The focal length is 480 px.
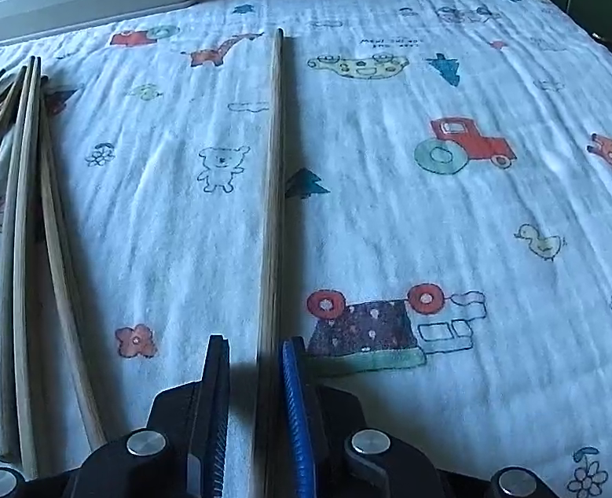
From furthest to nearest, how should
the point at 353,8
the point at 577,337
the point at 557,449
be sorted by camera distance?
the point at 353,8
the point at 577,337
the point at 557,449

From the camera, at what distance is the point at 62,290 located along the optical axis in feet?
0.454

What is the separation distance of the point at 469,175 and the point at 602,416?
102 millimetres

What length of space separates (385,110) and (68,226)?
141mm

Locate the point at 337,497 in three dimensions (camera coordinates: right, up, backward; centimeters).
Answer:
(0.6, -4.1, -7.3)

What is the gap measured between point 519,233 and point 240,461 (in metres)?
0.117

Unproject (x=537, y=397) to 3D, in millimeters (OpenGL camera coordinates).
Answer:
(66, -41, -120)

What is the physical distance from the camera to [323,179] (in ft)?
0.581

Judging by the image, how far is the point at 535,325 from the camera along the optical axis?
135 millimetres

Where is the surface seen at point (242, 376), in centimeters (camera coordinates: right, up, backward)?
(-1.7, -3.4, -12.7)

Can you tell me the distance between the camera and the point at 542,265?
0.490 feet

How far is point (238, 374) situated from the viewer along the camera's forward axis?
12.7cm

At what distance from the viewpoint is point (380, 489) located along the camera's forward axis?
0.239 ft

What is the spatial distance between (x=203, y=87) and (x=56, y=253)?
0.114 metres

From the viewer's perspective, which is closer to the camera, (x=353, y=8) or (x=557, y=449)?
(x=557, y=449)

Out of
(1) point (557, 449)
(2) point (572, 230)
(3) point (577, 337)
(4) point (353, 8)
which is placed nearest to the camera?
(1) point (557, 449)

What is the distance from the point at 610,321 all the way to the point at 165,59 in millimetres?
242

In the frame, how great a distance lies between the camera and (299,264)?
15.2 cm

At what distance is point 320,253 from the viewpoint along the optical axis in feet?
0.508

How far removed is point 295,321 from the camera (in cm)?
13.8

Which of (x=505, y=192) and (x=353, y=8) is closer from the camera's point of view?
(x=505, y=192)

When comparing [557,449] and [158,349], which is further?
[158,349]
